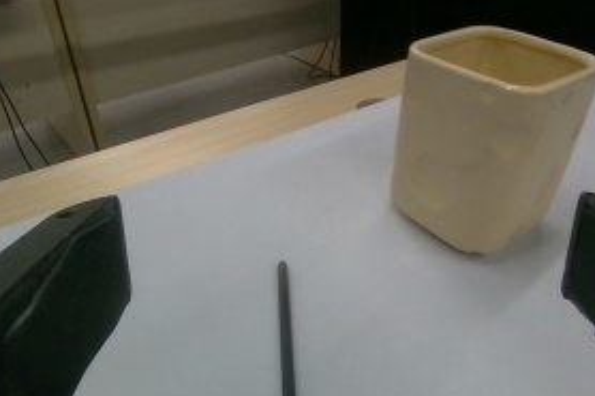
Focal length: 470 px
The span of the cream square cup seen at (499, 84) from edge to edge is 0.10 m.
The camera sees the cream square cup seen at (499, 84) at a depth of 0.21 m.
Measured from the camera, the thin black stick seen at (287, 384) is 0.21 m away.
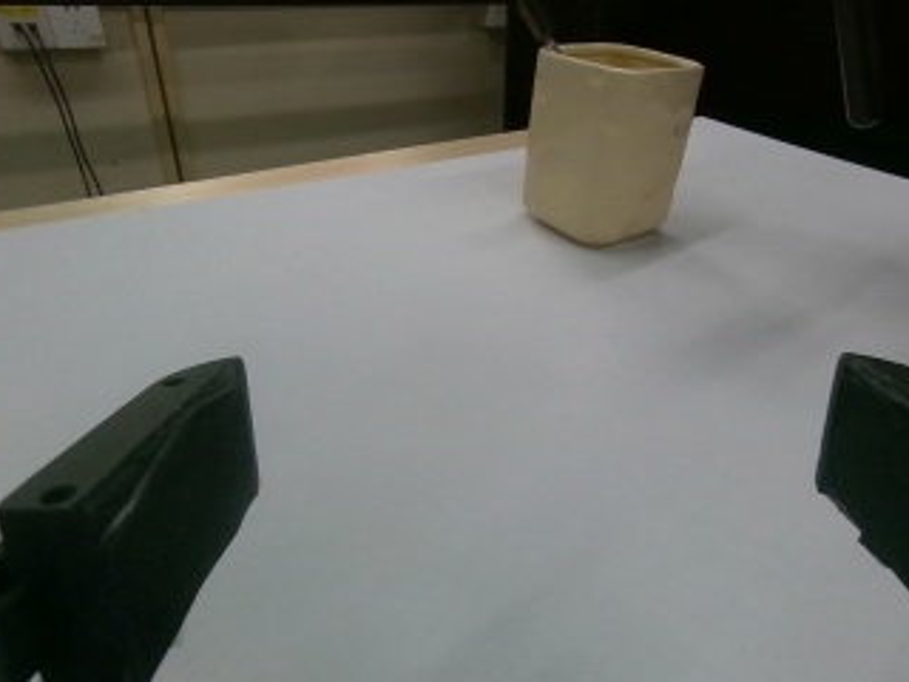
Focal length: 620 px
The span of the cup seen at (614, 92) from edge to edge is 0.09 m.
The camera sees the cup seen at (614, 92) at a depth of 0.34 m.
